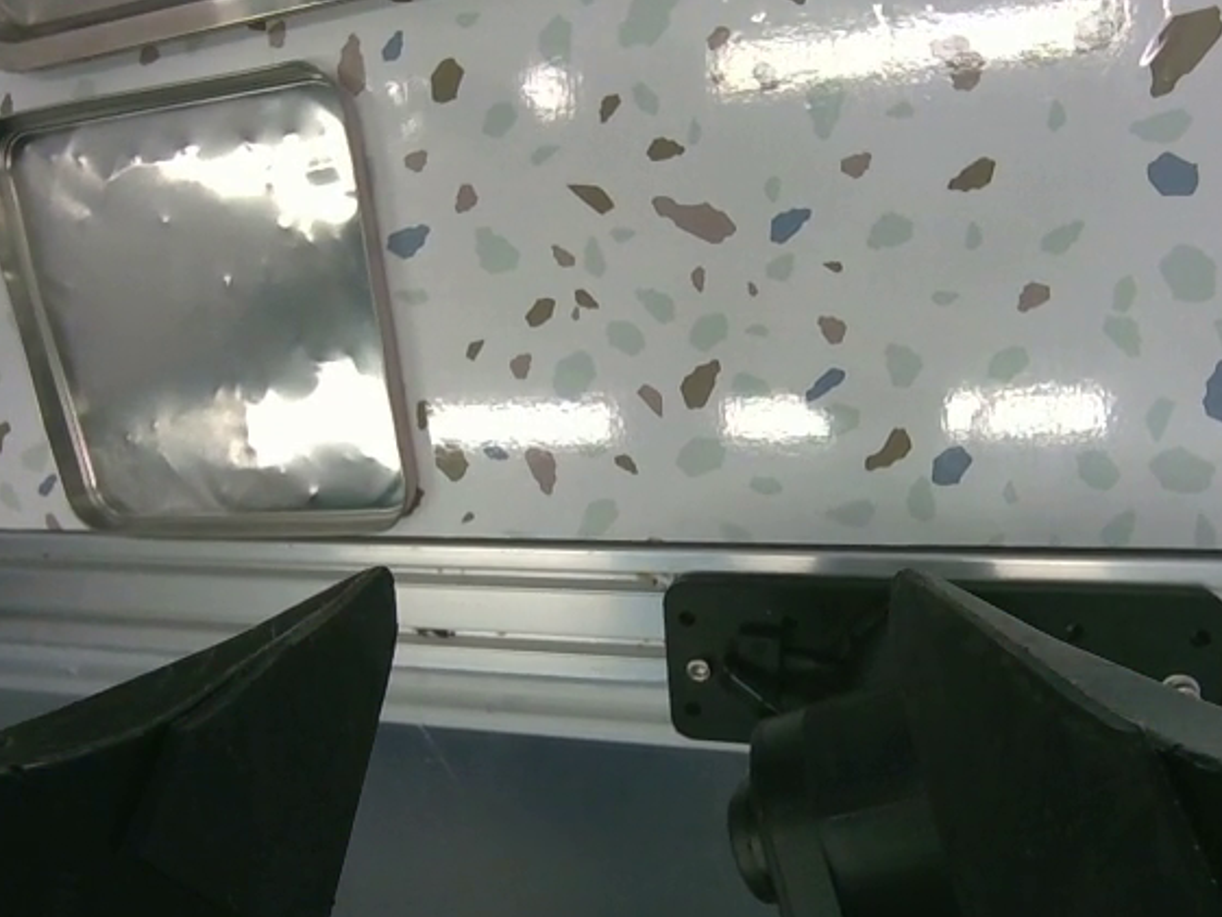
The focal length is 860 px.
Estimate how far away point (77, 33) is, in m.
0.34
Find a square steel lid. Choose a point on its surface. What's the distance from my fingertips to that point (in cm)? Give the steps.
Where the fingertips would meet: at (640, 591), depth ≈ 14.9 cm
Square steel lid: at (197, 299), depth ≈ 36.8 cm
Ahead = object depth - fingertip depth = 36.8 - 14.9 = 21.9 cm
Right of the fingertips ≈ -19.4 cm
Down from the fingertips ≈ -9.9 cm
Distance = √(ahead² + right² + down²) = √(21.9² + (-19.4)² + (-9.9)²) = 30.9 cm
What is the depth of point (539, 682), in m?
0.38
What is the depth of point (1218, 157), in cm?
26.2
